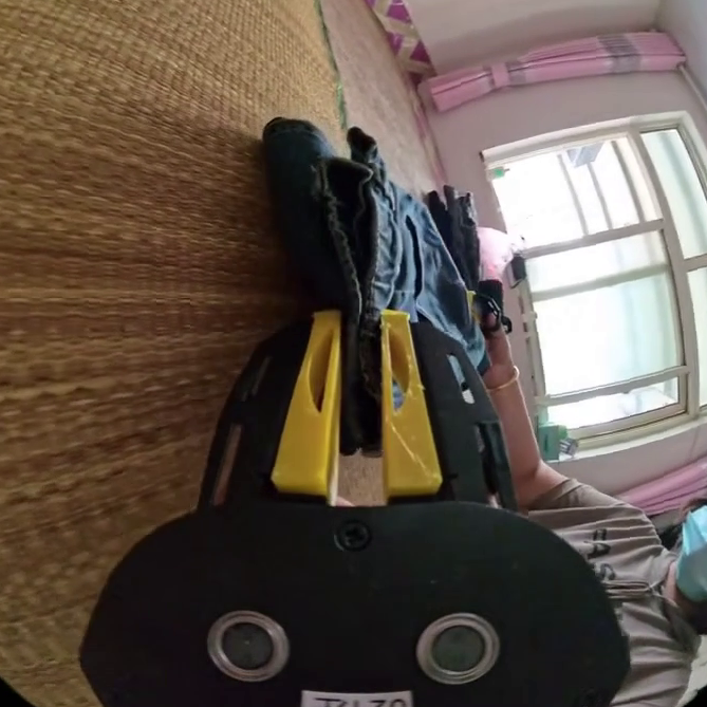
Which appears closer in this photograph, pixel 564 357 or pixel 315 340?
pixel 315 340

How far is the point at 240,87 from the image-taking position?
0.489 feet

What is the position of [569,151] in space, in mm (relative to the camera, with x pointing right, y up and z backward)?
(1398, 1234, -1302)

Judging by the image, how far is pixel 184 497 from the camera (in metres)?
0.111

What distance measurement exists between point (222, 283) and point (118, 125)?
96 mm

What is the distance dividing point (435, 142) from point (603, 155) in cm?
116.4

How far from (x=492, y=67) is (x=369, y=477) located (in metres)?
2.116

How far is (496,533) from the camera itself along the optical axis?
0.050m

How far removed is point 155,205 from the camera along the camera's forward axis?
107 mm

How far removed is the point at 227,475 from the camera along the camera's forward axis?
7.0cm

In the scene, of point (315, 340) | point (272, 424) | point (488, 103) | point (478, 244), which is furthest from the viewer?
point (488, 103)

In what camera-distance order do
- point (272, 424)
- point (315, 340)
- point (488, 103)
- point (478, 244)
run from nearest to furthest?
1. point (272, 424)
2. point (315, 340)
3. point (478, 244)
4. point (488, 103)

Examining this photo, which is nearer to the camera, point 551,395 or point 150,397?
point 150,397

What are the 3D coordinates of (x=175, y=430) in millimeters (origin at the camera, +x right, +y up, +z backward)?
(-75, -35, -114)

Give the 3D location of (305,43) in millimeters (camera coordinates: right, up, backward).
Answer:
(-65, 380, -237)

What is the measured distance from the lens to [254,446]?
2.88 inches

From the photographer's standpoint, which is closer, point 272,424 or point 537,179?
point 272,424

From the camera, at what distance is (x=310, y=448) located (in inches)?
2.89

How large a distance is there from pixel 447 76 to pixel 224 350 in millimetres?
2073

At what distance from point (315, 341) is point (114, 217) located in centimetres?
9.9

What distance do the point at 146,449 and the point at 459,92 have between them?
6.899 feet

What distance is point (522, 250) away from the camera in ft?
5.127

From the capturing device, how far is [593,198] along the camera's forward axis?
1.317m
